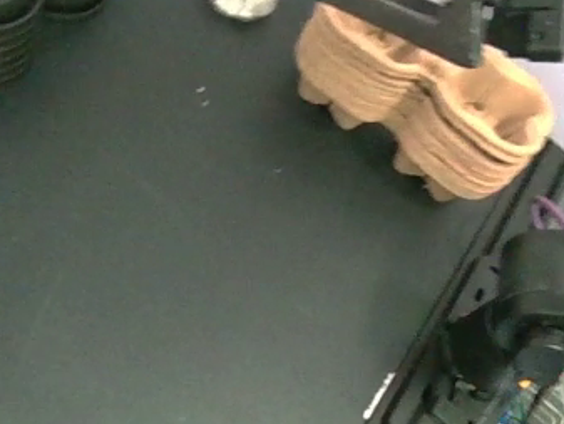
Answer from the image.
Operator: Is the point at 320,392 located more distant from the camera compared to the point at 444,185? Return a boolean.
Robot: false
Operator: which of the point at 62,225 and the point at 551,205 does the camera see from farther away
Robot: point at 551,205
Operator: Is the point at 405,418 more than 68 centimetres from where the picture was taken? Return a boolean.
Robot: false
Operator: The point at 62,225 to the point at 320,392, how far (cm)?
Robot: 21.2
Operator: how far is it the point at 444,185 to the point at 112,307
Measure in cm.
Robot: 29.0
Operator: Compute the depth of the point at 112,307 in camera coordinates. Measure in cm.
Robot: 43.1
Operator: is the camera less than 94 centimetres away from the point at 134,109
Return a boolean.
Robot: true
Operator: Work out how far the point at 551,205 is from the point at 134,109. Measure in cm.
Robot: 41.7
